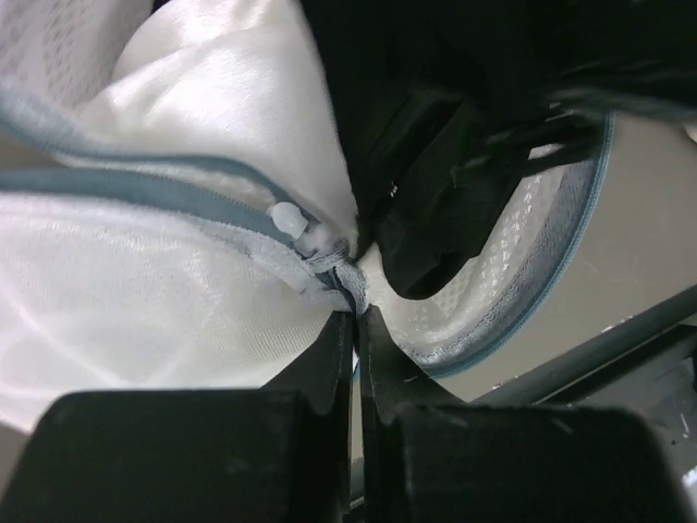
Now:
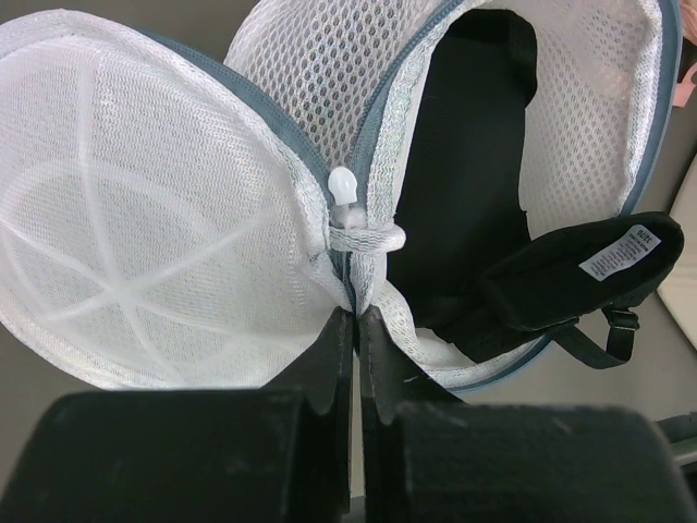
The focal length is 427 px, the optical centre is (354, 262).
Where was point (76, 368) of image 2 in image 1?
hidden
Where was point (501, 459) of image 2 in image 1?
on the gripper
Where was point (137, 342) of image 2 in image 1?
hidden
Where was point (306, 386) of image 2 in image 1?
on the gripper
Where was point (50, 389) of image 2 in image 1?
hidden
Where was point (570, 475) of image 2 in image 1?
on the gripper
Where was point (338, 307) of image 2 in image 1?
moved
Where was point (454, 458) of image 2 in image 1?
on the gripper
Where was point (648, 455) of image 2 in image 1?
on the gripper
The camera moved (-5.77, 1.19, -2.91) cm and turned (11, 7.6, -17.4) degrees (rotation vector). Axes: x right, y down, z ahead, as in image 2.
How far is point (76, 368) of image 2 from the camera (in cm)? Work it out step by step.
Same point in image 1: hidden, so can't triangulate
Depth by eye ≈ 16.7 cm
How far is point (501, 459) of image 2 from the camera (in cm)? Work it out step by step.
Same point in image 1: it moves with the camera, so can't triangulate
Depth by eye ≈ 3.1 cm
